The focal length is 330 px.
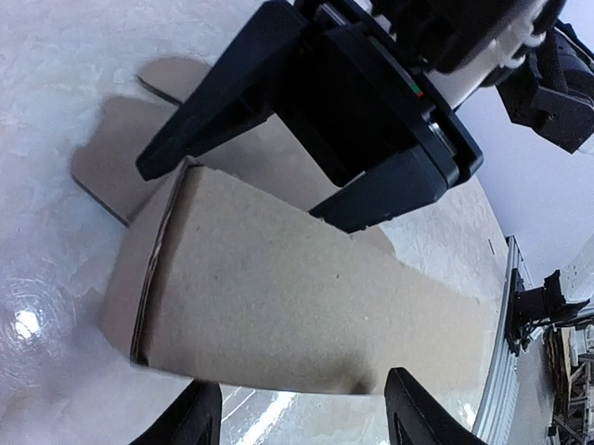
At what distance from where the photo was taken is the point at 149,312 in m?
0.069

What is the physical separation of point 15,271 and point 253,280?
12.0 centimetres

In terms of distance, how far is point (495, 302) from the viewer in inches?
18.10

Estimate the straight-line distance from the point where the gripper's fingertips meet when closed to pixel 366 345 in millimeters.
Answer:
24

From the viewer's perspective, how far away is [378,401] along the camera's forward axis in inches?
8.98

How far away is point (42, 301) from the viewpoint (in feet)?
0.377

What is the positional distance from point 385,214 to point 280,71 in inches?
2.80

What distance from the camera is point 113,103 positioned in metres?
0.167

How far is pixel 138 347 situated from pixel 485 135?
0.726 m

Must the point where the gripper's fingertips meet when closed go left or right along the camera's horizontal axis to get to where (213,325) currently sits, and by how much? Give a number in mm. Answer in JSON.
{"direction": "left", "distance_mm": 22}

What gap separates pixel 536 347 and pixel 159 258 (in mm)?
843

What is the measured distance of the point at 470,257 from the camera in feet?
1.418

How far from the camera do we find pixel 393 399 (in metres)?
0.084

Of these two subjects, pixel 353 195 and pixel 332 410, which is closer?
pixel 353 195

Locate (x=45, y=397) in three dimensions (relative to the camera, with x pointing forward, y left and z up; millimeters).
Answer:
(101, 112, -78)

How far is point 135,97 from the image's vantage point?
0.178m

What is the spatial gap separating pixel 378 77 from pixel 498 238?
604mm

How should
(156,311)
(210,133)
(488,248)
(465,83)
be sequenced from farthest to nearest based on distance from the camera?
(488,248) > (210,133) > (465,83) > (156,311)

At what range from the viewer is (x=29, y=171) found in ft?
0.411

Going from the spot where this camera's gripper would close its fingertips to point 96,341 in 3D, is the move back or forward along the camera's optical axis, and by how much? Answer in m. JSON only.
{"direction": "forward", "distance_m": 0.032}

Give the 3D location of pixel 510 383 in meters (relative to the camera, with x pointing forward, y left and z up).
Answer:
(0.422, -0.356, -0.268)

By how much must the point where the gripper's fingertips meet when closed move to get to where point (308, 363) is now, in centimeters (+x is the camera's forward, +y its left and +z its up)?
(-0.6, -0.2, 1.0)

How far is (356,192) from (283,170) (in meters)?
0.136

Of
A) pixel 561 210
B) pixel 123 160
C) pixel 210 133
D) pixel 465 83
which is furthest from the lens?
pixel 561 210

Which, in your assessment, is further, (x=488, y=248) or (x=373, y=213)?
(x=488, y=248)

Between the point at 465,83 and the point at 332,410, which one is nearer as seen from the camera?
the point at 465,83

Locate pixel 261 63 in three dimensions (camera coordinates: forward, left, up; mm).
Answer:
(111, 14, 59)
